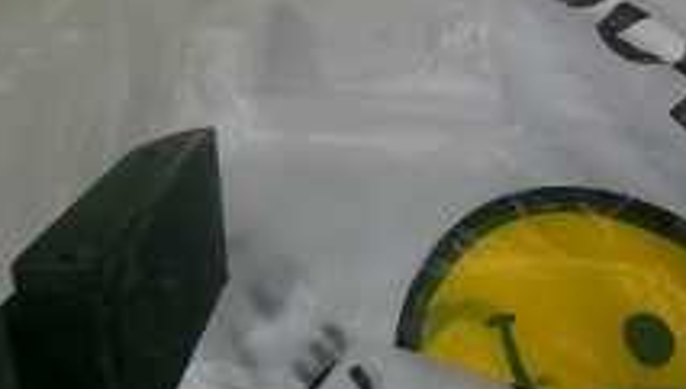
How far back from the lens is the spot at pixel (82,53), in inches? approximately 6.7 in
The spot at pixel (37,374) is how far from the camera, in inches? approximately 2.9 in
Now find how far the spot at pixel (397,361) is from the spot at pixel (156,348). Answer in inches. approximately 3.6 in
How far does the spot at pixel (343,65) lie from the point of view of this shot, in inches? approximately 7.5 in
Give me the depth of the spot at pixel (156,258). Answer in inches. approximately 3.2 in
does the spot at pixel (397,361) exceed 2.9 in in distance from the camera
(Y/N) Y
